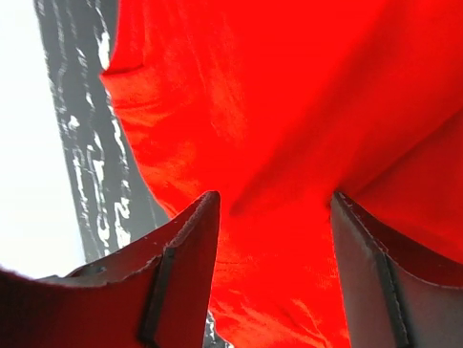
Operator: Please report the distance between the fingertips and the red cloth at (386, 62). Answer in centimetres. Return JSON.
Robot: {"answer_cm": 6.7}
